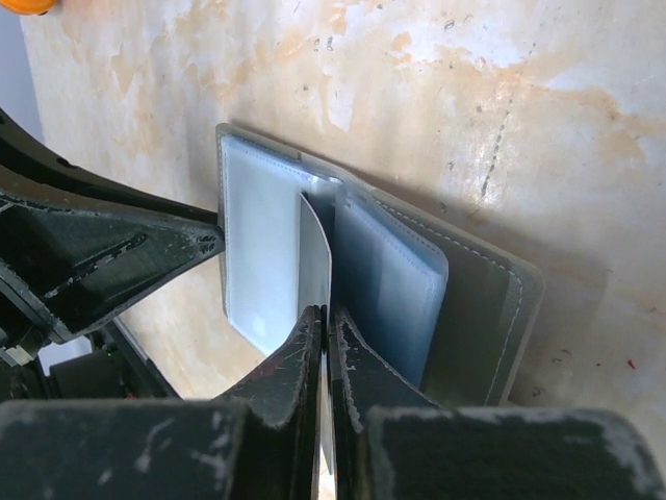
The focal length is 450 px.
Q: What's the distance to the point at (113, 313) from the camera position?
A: 0.206 m.
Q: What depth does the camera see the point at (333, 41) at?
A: 0.146 m.
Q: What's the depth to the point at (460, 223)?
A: 0.124 m.
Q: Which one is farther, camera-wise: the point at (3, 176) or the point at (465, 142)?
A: The point at (3, 176).
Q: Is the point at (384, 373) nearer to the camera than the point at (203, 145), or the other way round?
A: The point at (384, 373).
